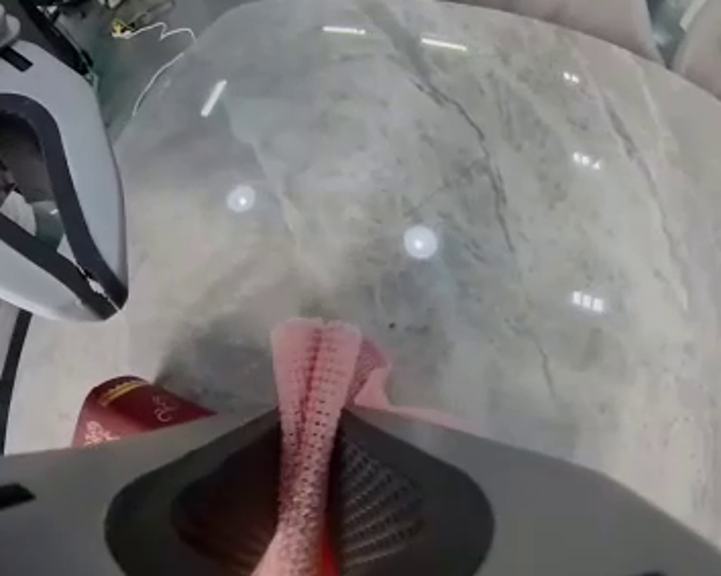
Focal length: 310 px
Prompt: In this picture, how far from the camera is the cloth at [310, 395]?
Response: 9 centimeters

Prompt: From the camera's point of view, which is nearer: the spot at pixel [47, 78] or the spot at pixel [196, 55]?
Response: the spot at pixel [47, 78]

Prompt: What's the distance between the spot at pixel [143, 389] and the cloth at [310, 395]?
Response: 8 centimeters

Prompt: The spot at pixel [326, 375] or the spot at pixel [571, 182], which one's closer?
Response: the spot at pixel [326, 375]

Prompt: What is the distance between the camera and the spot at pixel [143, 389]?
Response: 11 centimeters

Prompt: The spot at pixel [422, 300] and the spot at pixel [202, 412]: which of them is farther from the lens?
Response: the spot at pixel [422, 300]

